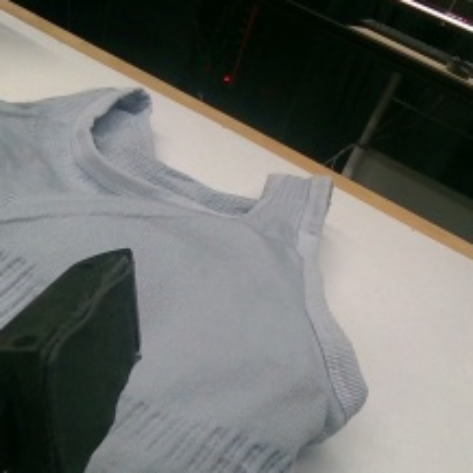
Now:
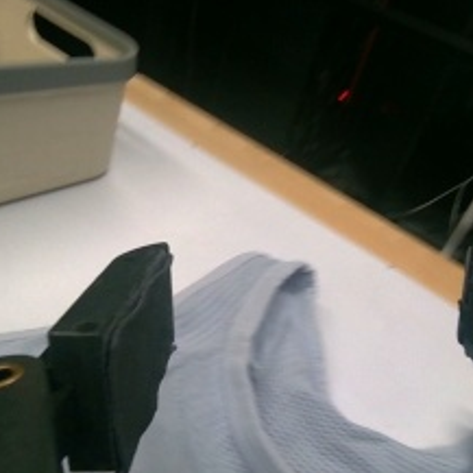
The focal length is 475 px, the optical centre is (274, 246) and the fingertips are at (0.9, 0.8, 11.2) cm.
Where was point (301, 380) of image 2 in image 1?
[133, 148]
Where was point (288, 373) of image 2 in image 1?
[123, 143]
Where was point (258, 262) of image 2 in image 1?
[106, 90]
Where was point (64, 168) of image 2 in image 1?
out of view
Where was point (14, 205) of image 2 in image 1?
out of view
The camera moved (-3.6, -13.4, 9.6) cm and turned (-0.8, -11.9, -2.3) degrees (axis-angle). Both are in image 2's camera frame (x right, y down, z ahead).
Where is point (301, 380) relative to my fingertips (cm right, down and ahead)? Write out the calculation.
Same point in image 1: (133, 148)
Lens distortion: small
Corrected for the turn = (133, 148) rotated by (0.8, 11.9, 2.3) degrees = (239, 141)
Disparity in y = 141 - 380 = -239 px
Pixels from centre = 141 - 246 = -105 px
Depth = (focal length × move down - pixels from centre × move ahead) / disparity = (475 × (-13.4) - (-105) × 9.6) / (-239) = (-6365 - (-1008)) / (-239) = -5357 / (-239) = 22.4 cm
Right of the camera = (x - centre x) × depth / focal length = (301 - 274) × 22.4 / 475 = 1.3 cm
Down from the camera = (y - centre y) × depth / focal length = (380 - 246) × 22.4 / 475 = 6.3 cm
Offset = (right, down, depth) - fingertips = (1.3, 6.3, 22.4) - (0.9, 0.8, 11.2) = (0.4, 5.5, 11.2) cm
Between the fingers? no
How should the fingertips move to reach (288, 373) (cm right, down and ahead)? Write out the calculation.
Same point in image 1: (123, 143)
Lens distortion: small
Corrected for the turn = (123, 143) rotated by (0.8, 11.9, 2.3) degrees = (230, 137)
Disparity in y = 137 - 373 = -236 px
Pixels from centre = 137 - 246 = -109 px
Depth = (focal length × move down - pixels from centre × move ahead) / disparity = (475 × (-13.4) - (-109) × 9.6) / (-236) = (-6365 - (-1046.4)) / (-236) = -5318.6 / (-236) = 22.5 cm
Right of the camera = (x - centre x) × depth / focal length = (288 - 274) × 22.5 / 475 = 0.7 cm
Down from the camera = (y - centre y) × depth / focal length = (373 - 246) × 22.5 / 475 = 6.0 cm
Offset = (right, down, depth) - fingertips = (0.7, 6.0, 22.5) - (0.9, 0.8, 11.2) = (-0.2, 5.2, 11.3) cm
Between the fingers? no
